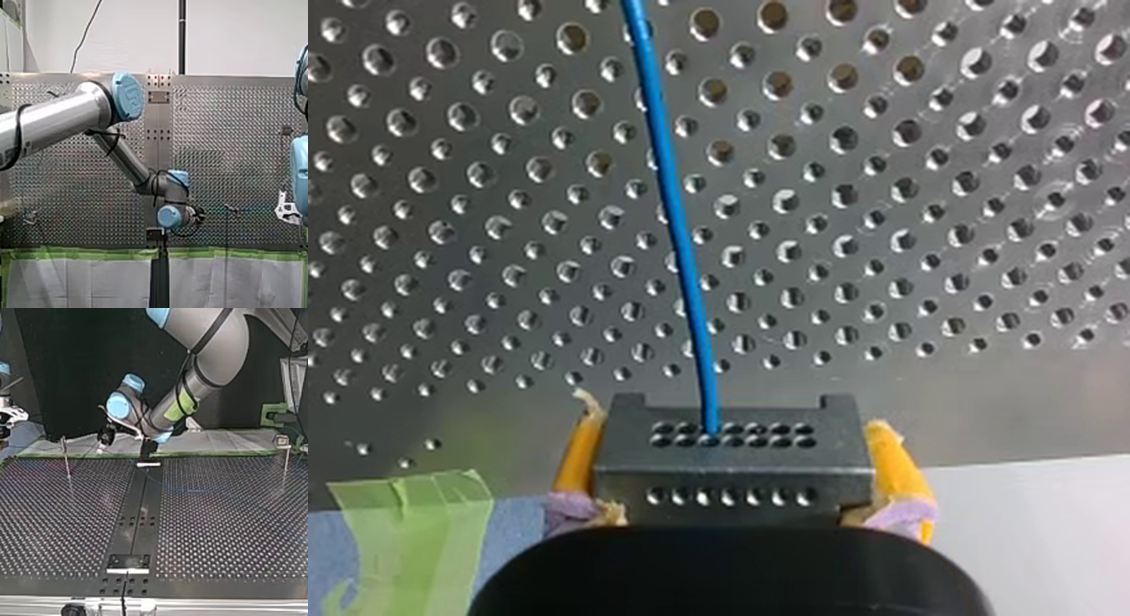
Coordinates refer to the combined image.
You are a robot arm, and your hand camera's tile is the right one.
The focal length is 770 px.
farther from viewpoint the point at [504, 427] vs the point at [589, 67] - The point at [504, 427]
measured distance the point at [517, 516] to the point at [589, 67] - 21.6 cm
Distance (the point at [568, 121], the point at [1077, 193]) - 17.0 cm
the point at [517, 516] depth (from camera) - 35.9 cm
